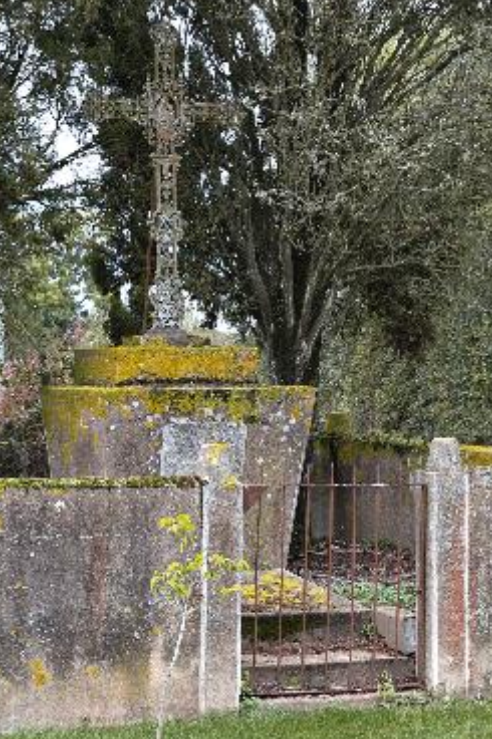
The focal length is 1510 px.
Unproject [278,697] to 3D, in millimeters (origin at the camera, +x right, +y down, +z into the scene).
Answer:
(210, 2161, 9976)

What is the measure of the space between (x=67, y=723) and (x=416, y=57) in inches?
445

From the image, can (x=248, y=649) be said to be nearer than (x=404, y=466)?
Yes

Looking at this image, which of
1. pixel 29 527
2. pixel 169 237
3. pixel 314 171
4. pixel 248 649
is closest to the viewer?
pixel 29 527

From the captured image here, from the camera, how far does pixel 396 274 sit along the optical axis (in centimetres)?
1898

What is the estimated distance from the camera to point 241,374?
41.9 feet

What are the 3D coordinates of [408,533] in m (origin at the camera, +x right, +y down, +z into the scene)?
(1.47, 1.48, 13.71)

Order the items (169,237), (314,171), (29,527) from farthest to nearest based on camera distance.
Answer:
1. (314,171)
2. (169,237)
3. (29,527)

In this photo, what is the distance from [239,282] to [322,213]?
1.85 meters

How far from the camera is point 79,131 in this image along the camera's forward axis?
665 inches

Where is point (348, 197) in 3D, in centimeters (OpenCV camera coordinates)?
(114, -192, 1685)

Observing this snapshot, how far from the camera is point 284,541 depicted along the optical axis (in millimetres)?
12625

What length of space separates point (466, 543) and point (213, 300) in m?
8.81

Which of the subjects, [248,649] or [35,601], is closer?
[35,601]

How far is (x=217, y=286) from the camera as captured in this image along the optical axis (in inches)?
730

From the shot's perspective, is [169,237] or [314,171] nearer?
[169,237]

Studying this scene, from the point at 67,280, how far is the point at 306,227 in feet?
31.3

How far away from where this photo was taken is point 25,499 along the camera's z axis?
9.07m

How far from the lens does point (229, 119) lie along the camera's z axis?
15026 millimetres

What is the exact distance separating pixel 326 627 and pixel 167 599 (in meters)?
1.81

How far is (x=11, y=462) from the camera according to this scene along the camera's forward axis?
15.8m

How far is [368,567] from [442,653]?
3.60 metres

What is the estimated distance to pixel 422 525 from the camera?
10393 mm
